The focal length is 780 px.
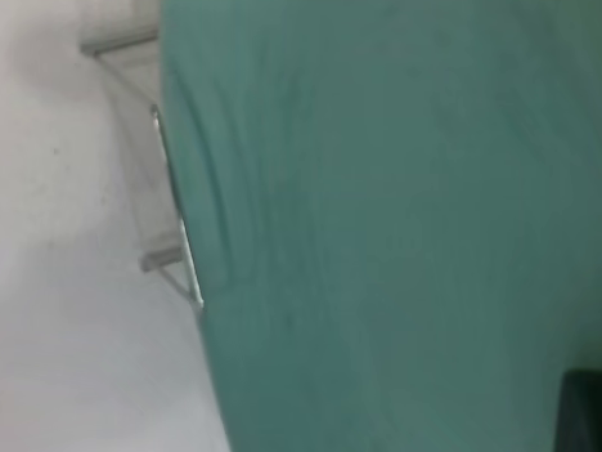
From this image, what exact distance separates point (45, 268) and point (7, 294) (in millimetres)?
17

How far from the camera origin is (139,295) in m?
0.33

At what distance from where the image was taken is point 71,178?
31.4cm

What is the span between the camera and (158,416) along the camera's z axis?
1.133 ft

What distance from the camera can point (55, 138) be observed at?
1.014ft

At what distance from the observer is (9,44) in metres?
0.30

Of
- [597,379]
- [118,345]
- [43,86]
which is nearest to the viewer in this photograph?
[597,379]

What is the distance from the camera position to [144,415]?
0.34 meters

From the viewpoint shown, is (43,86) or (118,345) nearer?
(43,86)

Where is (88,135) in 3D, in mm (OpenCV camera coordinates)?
(-83, -35, 313)

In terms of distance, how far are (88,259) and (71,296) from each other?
17 millimetres

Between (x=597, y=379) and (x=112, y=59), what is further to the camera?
(x=112, y=59)

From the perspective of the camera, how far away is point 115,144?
1.041ft

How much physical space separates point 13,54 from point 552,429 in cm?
24.2

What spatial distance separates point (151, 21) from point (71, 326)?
0.416 ft

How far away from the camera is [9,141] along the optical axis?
0.30m

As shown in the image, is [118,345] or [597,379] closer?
[597,379]

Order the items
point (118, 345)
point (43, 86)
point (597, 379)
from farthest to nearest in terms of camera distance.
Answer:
point (118, 345) → point (43, 86) → point (597, 379)

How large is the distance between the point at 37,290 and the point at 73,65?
0.09m

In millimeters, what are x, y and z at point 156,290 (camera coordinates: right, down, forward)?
(-61, 27, 334)

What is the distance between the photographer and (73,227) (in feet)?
1.04

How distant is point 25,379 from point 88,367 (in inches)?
0.95

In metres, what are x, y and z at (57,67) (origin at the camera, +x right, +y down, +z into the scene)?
(-0.092, -0.060, 0.304)
